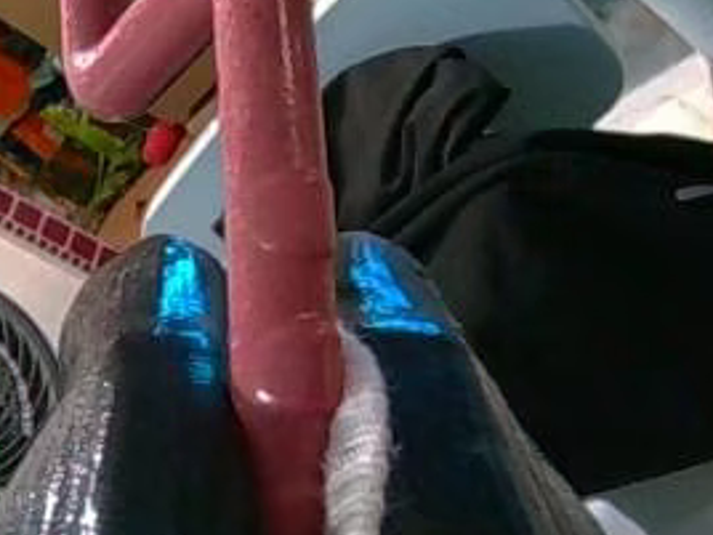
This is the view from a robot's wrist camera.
(1) distance camera the point at (x=533, y=182)
(A) 28.6 centimetres (B) 99.8 centimetres (C) 15.3 centimetres (D) 53.5 centimetres
Solution: (D) 53.5 centimetres
(2) depth from camera for the point at (x=533, y=477)
(A) 11.8 centimetres (B) 3.6 centimetres (C) 6.5 centimetres (D) 2.0 centimetres
Solution: (C) 6.5 centimetres
(3) distance camera the point at (x=272, y=262)
(A) 7.2 centimetres (B) 3.4 centimetres (C) 15.4 centimetres
Solution: (A) 7.2 centimetres
(4) distance from camera to the point at (x=445, y=118)?
(A) 58.3 centimetres (B) 101.5 centimetres (C) 176.5 centimetres (D) 307.2 centimetres
Solution: (A) 58.3 centimetres
(5) The point at (x=541, y=315) further away than the point at (x=137, y=49)?
(A) Yes (B) No
Solution: (A) Yes
(6) camera to the point at (x=144, y=14) distance pls
(A) 17.4 centimetres (B) 30.2 centimetres (C) 10.0 centimetres
Solution: (C) 10.0 centimetres
